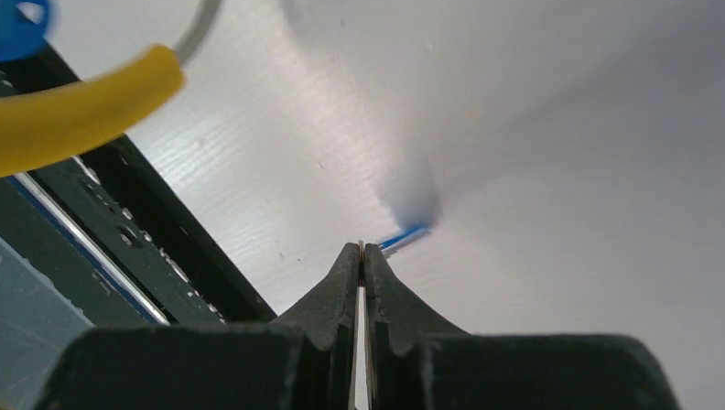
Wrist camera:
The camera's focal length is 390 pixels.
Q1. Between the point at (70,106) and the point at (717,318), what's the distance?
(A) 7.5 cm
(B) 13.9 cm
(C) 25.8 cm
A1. C

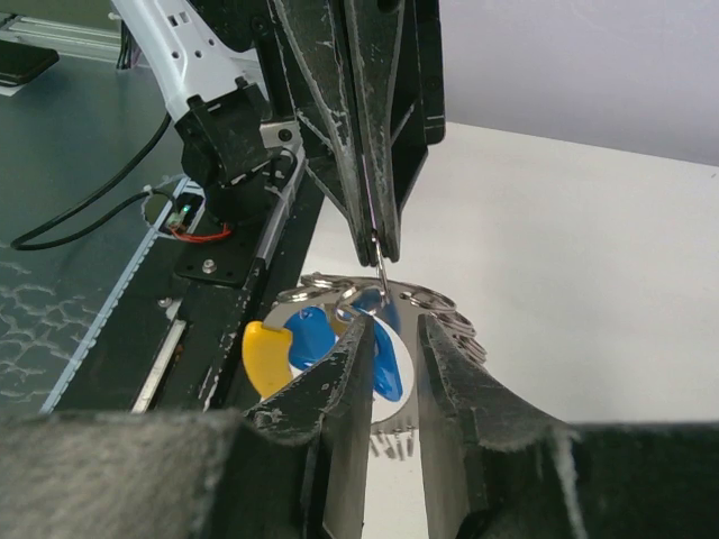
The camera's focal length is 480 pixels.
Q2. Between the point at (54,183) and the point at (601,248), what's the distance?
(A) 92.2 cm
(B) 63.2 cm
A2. B

